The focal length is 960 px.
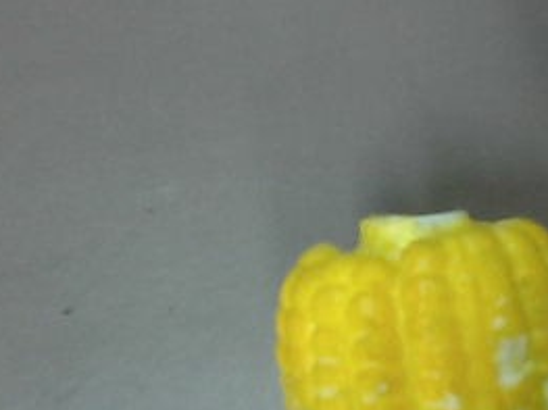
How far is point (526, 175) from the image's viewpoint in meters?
0.216

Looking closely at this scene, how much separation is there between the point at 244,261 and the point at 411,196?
0.138 feet

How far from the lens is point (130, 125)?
0.766ft

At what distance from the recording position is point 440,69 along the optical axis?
219 mm

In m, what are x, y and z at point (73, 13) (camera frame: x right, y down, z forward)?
(-0.045, -0.044, 0.235)

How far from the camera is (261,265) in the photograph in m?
0.229

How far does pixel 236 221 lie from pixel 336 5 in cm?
5.5

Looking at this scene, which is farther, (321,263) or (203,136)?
(203,136)

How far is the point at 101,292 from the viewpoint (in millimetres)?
236

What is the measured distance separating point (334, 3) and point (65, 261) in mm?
88

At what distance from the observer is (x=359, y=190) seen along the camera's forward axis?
0.733ft

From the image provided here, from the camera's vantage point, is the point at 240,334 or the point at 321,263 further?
the point at 240,334

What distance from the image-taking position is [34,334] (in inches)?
9.43

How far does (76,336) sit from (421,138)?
95mm

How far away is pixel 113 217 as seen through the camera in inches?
9.25

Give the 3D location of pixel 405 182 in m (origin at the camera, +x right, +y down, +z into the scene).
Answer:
(0.030, -0.005, 0.221)

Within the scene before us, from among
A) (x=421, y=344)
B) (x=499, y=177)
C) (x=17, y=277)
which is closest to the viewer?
(x=421, y=344)

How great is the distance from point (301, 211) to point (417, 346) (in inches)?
2.97

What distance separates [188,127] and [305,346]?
0.083m

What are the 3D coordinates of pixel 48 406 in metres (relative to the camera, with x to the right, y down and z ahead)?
(-0.054, 0.049, 0.239)

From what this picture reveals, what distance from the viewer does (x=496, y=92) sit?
0.710ft

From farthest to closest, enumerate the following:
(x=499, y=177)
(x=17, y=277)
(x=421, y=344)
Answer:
(x=17, y=277) → (x=499, y=177) → (x=421, y=344)

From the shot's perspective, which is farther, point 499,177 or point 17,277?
point 17,277
